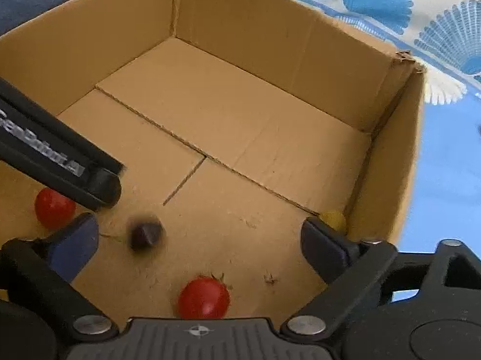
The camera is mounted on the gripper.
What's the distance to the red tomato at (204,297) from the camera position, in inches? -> 7.8 inches
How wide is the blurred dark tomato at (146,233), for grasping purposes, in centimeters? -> 2.7 centimeters
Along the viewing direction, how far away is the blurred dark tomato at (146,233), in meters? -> 0.248 meters
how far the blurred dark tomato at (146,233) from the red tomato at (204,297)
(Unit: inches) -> 2.7 inches
